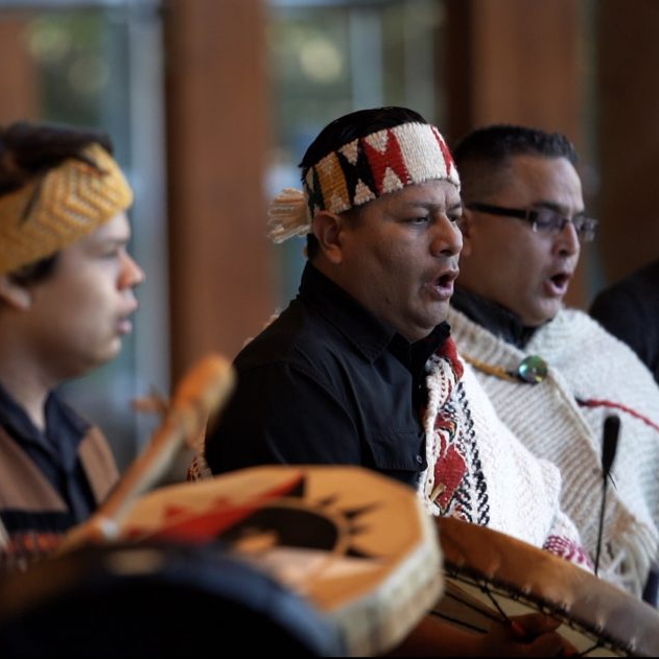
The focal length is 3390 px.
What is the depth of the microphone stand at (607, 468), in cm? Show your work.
Edge pixels: (611, 414), (598, 573)
Real size ≈ 33.9 cm
Size in the image = √((611 − 598)² + (573 − 414)²) = 160 px
Distance from the camera = focal length × real size ÷ size in the image = 3390 × 33.9 ÷ 160 = 718.3 cm
